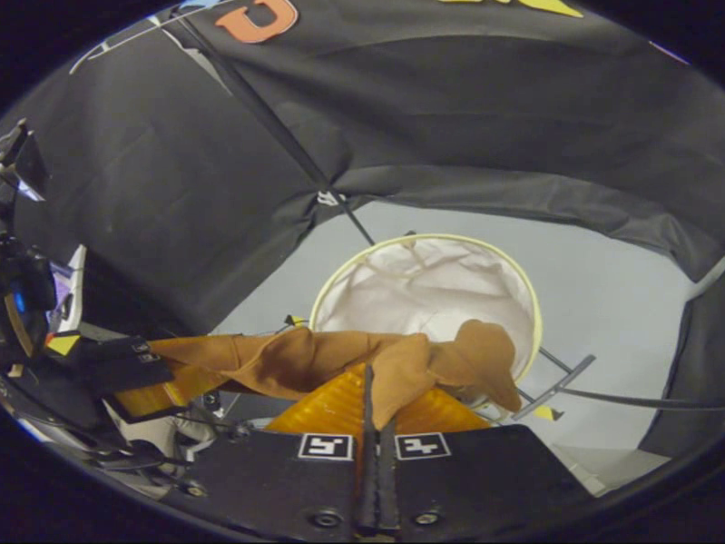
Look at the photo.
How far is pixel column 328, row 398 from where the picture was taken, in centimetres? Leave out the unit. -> 11.0
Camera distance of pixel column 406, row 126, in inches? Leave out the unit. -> 29.0
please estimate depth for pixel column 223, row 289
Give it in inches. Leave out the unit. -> 51.9
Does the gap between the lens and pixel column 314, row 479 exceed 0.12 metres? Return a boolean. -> false
